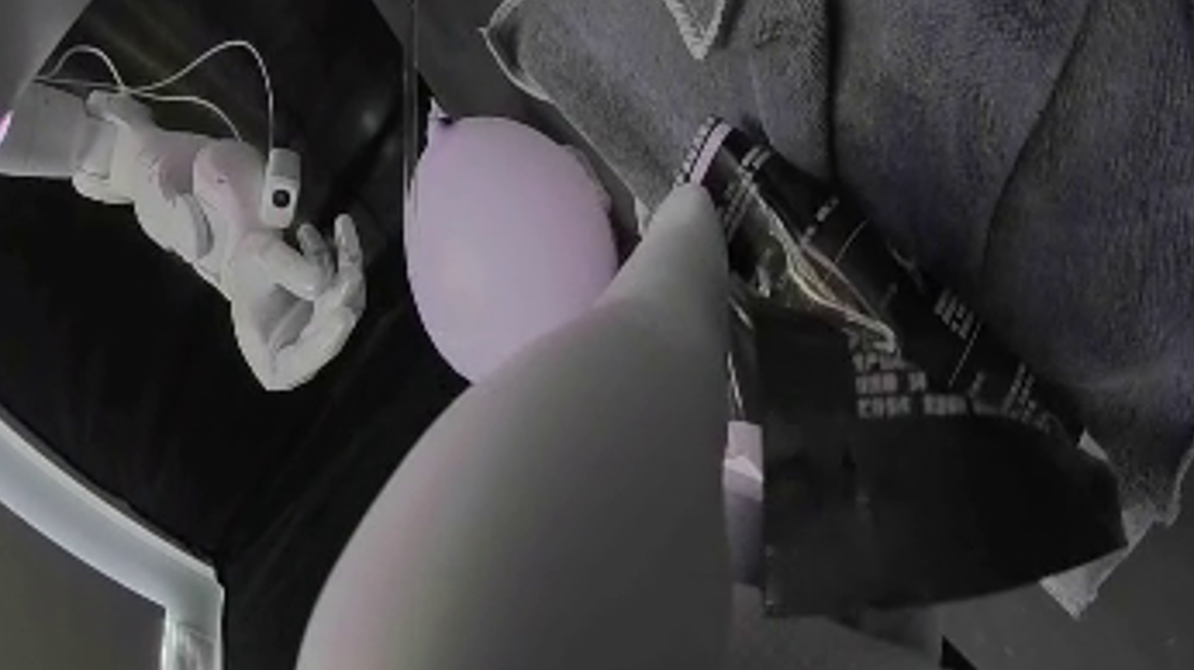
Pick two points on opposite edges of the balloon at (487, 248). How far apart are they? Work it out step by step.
Physical size ≈ 14.7 cm
Edges: (408, 248), (615, 248)
Size in pixels = 615 - 408 = 207 px
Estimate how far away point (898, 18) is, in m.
0.085
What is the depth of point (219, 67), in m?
0.920
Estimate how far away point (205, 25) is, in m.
0.853
